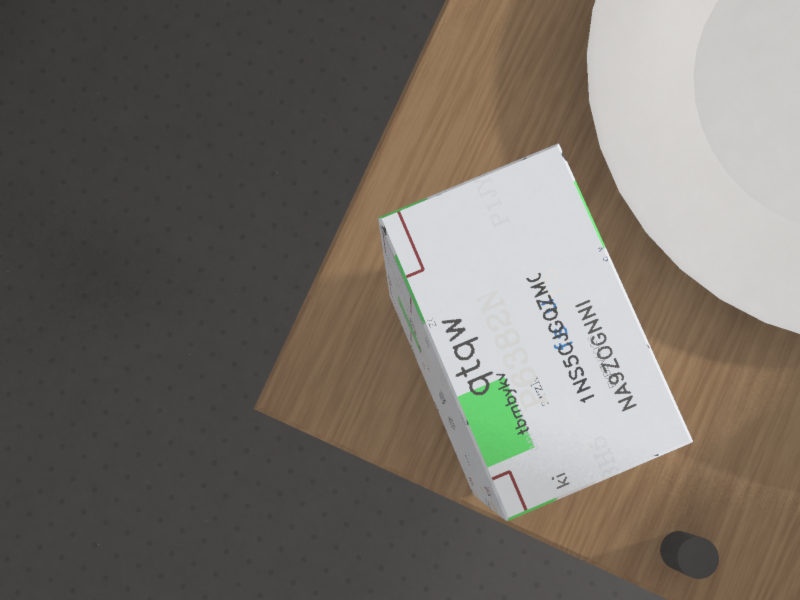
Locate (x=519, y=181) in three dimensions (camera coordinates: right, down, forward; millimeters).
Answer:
(34, -33, 313)

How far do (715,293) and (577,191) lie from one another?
0.539 feet

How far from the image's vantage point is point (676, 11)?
484 millimetres

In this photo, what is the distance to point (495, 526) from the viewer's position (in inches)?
48.39

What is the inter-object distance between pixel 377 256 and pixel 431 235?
0.558ft

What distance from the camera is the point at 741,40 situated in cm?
48.7

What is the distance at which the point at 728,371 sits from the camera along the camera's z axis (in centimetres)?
47.2

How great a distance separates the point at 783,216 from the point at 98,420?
93.9 centimetres

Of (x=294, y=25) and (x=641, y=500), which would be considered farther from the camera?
(x=294, y=25)

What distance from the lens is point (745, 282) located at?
45.8 cm

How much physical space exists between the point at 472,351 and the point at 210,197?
101.3cm

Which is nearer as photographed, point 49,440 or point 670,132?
point 670,132

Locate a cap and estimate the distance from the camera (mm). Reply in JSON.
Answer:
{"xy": [689, 554], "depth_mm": 432}

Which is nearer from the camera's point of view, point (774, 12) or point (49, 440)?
point (774, 12)

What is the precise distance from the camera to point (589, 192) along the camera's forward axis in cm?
48.3

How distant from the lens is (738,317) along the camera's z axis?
0.47m

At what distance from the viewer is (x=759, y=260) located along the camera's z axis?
0.47 metres

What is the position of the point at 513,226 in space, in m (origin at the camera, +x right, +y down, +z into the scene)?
(0.032, -0.021, 0.311)
